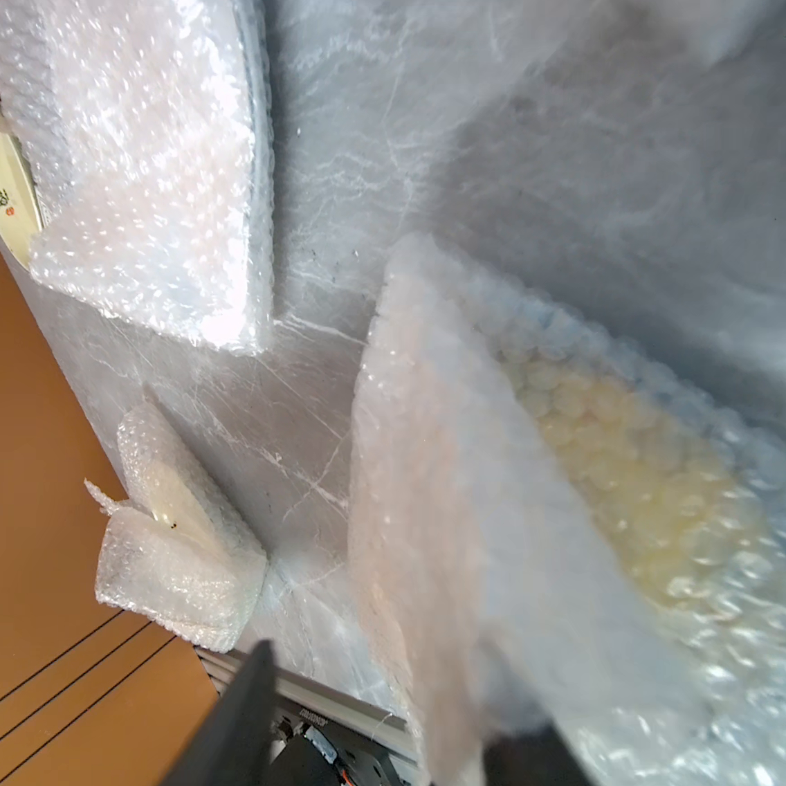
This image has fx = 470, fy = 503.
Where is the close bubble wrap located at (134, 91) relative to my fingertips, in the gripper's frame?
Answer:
Left 10.1 centimetres / up 10.9 centimetres / forward 15.9 centimetres.
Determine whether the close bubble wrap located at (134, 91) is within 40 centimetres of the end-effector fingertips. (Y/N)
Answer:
Y.
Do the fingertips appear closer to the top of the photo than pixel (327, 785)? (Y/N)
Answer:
Y.
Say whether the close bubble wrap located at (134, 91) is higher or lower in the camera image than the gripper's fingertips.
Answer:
Higher.
